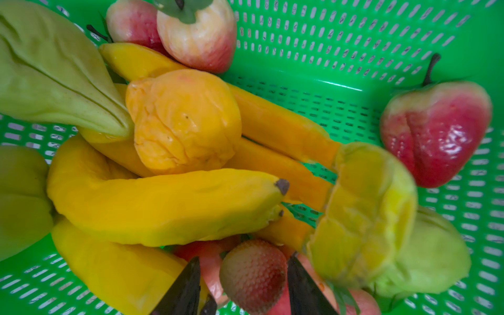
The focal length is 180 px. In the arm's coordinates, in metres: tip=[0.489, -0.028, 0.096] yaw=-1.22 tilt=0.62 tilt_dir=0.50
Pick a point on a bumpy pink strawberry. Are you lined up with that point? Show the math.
Bumpy pink strawberry: at (253, 272)
Where the gripper would land if it went straight down: (243, 267)
Offset right in the picture ≈ 0.006 m
Offset up in the picture ≈ -0.002 m
Picture right, in the arm's axes = (cos(yaw), sin(yaw)) = (cos(-1.22), sin(-1.22)) = (0.344, -0.939)
Picture up, in the arm's axes = (-sin(yaw), cos(yaw)) = (0.939, 0.344)
Move = offset right × picture right + offset up × picture up = 0.006 × (0.344, -0.939) + (-0.002) × (0.939, 0.344) = (0.000, -0.006) m
Target = tip + move = (0.489, -0.028) + (0.000, -0.006) = (0.489, -0.034) m
Distance to move = √(0.000² + (-0.006)²) = 0.006 m
Lined up (within 0.02 m)? 0.006 < 0.02, so yes
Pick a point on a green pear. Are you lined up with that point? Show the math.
Green pear: at (54, 76)
Where the gripper would land if it went straight down: (243, 267)
Offset right in the picture ≈ -0.110 m
Offset up in the picture ≈ 0.101 m
Picture right, in the arm's axes = (cos(yaw), sin(yaw)) = (cos(-1.22), sin(-1.22)) = (0.344, -0.939)
Picture up, in the arm's axes = (-sin(yaw), cos(yaw)) = (0.939, 0.344)
Move = offset right × picture right + offset up × picture up = -0.110 × (0.344, -0.939) + 0.101 × (0.939, 0.344) = (0.057, 0.138) m
Target = tip + move = (0.489, -0.028) + (0.057, 0.138) = (0.546, 0.110) m
Distance to move = √(0.057² + 0.138²) = 0.149 m
Lined up (within 0.02 m)? 0.149 ≥ 0.02, so no
